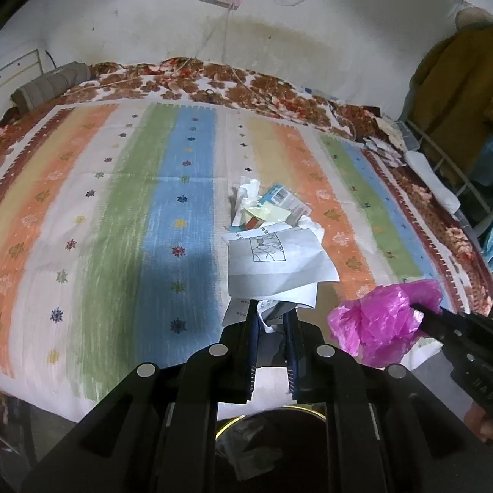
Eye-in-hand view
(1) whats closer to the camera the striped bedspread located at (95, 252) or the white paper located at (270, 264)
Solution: white paper
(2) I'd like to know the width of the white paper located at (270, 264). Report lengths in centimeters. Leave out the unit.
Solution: 5.0
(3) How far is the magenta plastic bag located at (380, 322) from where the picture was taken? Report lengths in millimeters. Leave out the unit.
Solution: 150
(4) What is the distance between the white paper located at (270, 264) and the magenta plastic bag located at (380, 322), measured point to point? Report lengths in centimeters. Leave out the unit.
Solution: 9.9
